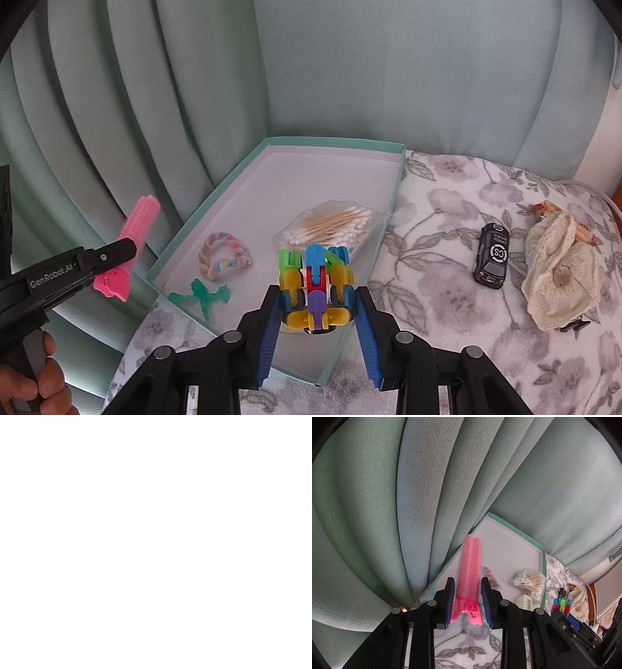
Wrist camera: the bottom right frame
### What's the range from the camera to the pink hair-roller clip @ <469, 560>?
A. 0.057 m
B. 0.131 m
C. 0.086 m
B

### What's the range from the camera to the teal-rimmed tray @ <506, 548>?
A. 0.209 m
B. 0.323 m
B

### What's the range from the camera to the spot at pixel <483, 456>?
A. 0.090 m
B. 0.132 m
A

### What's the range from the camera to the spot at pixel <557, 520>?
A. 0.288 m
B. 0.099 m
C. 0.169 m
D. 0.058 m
A

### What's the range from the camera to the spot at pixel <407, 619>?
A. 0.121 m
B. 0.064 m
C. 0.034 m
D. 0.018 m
B

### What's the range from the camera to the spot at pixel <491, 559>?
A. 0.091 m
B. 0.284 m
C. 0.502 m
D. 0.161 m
B

